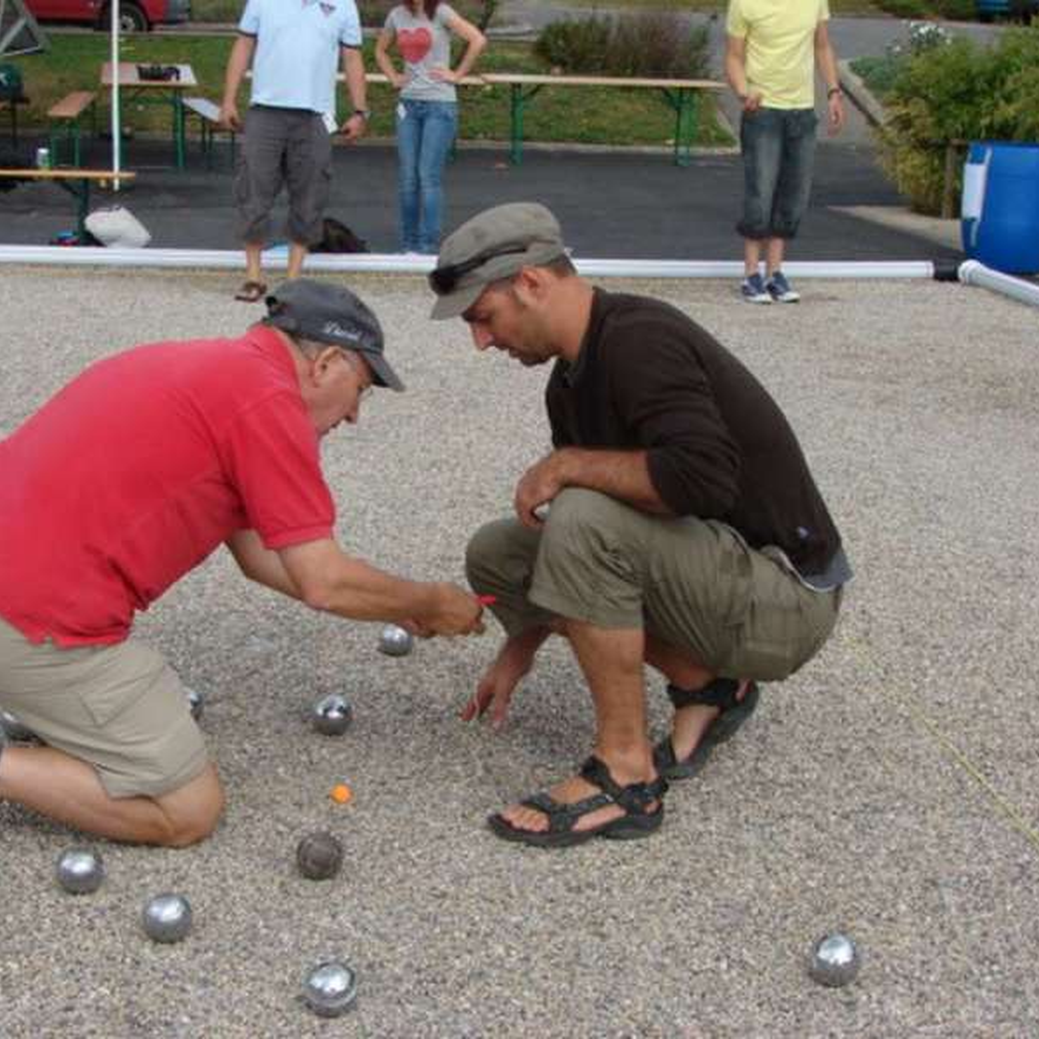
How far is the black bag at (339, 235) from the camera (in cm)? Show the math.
Opposite edges: (311, 248), (368, 248)
Actual span ≈ 35.2 cm
Span in pixels = 368 − 311 = 57 px
Focal length ≈ 1820 px
Distance = focal length × actual span / span in pixels = 1820 × 35.2 / 57 = 1123.9 cm
